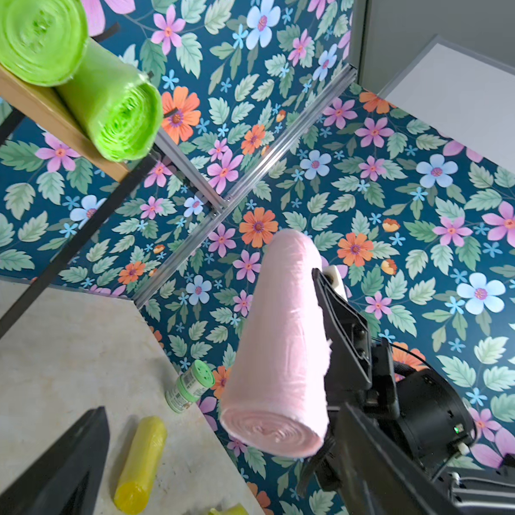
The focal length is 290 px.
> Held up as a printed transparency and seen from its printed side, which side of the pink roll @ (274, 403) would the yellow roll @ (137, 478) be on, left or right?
left
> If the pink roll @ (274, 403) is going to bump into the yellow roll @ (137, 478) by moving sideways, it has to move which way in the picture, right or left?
left
